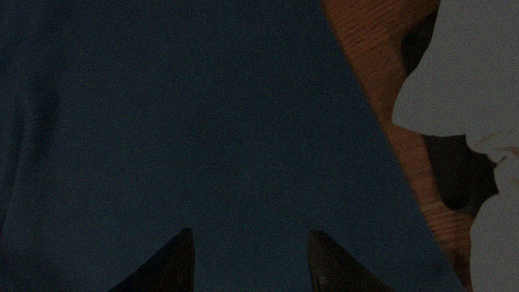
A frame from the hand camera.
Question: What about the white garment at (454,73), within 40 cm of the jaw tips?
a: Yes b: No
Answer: a: Yes

